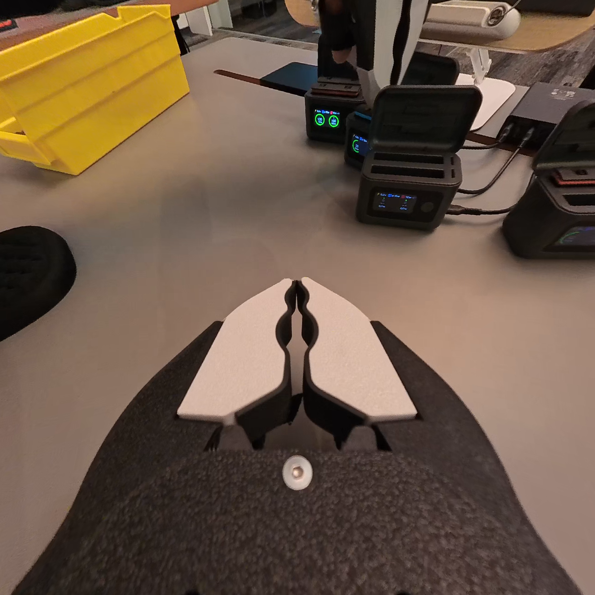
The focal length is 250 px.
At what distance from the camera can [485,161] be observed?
0.906 feet

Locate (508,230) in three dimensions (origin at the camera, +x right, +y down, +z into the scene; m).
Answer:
(0.179, -0.057, 0.212)

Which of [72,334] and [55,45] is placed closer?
[72,334]

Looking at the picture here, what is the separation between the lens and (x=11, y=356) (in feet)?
0.65

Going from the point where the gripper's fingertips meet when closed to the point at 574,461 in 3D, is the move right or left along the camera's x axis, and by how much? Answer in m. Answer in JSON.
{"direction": "right", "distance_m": 0.148}

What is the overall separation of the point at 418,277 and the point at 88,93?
44.5 cm

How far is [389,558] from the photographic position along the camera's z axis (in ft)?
0.13

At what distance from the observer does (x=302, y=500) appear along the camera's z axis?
0.05m

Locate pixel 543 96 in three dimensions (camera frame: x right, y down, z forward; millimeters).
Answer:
(283, -232, 288)

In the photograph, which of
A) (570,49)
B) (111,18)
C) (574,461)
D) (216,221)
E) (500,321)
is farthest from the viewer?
(570,49)

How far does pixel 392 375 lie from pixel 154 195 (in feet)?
1.08

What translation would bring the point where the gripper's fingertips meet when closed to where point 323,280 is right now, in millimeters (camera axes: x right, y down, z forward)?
(22, -6, 68)

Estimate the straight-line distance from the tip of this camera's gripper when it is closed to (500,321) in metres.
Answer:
0.15

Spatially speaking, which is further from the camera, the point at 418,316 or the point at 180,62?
the point at 180,62

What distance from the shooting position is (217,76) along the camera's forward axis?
48.8 centimetres

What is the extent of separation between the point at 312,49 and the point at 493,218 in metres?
3.35

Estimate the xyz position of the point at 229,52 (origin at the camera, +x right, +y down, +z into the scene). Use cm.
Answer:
(-15.1, -54.7, 55.8)

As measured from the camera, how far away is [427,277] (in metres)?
0.20

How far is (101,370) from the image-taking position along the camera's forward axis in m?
0.18

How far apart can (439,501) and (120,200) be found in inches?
14.77

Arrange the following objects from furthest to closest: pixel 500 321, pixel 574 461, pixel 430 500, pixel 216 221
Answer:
pixel 216 221 → pixel 500 321 → pixel 574 461 → pixel 430 500

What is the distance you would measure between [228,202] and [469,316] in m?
0.25

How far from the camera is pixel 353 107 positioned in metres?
0.28

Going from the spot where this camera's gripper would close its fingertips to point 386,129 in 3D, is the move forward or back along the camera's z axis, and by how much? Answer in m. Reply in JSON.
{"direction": "forward", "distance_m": 0.068}

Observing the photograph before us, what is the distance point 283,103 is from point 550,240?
401 millimetres

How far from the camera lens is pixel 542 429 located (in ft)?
0.47

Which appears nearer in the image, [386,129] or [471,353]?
[471,353]
